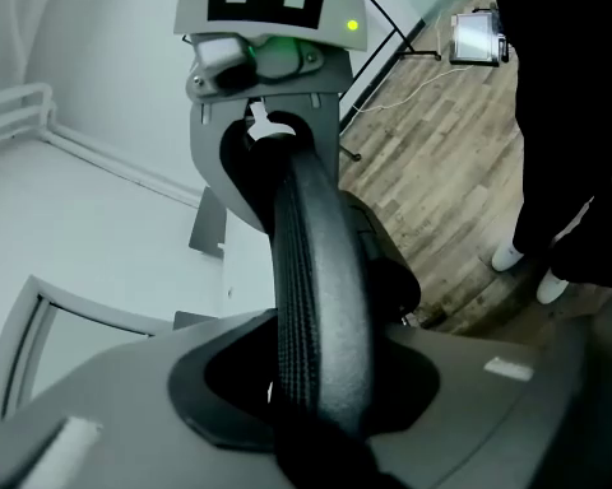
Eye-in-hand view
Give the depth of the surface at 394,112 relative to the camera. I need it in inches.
55.2
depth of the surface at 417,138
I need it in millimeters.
1203
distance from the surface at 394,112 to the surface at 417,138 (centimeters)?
43.6
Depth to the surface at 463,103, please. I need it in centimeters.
91.4
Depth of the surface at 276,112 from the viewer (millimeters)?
107
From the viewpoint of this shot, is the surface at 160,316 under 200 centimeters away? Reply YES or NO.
YES.
